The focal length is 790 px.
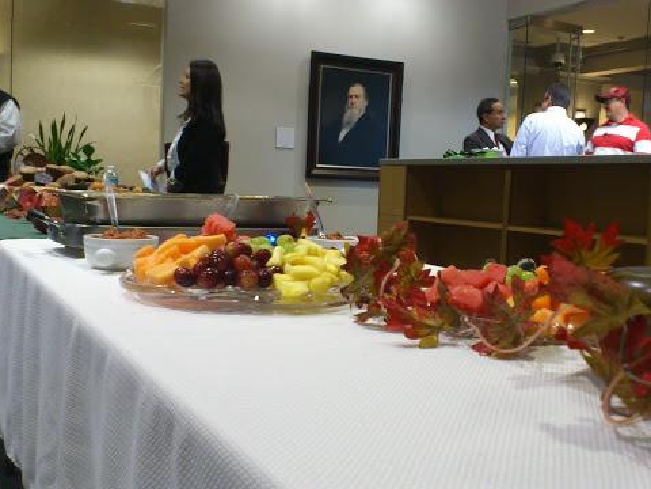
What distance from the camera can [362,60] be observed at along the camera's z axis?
18.5ft

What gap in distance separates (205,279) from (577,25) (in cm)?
568

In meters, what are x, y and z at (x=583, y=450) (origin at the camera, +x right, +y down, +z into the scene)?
(0.17, 0.14, 0.53)

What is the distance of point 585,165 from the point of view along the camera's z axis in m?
3.21

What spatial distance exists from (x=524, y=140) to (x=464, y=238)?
33.8 inches

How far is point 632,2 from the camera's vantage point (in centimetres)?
558

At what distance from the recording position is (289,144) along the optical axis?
18.0 ft

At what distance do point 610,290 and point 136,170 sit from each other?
6.45m

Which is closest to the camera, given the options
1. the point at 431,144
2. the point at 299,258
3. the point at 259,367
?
the point at 259,367

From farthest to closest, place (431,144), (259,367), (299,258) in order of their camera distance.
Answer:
1. (431,144)
2. (299,258)
3. (259,367)

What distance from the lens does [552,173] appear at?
382cm

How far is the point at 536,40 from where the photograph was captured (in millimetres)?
6246

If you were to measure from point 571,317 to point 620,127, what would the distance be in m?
4.12

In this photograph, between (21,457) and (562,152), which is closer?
(21,457)

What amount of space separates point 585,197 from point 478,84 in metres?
2.71

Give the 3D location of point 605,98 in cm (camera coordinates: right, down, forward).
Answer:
(162, -85, 453)

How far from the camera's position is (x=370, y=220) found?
19.2 ft

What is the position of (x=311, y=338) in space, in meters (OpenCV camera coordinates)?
(-0.02, 0.11, 0.90)

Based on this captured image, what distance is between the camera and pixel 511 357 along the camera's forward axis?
813 mm

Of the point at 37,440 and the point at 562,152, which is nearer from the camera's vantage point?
the point at 37,440

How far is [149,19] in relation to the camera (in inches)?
259

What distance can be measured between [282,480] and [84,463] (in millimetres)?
548
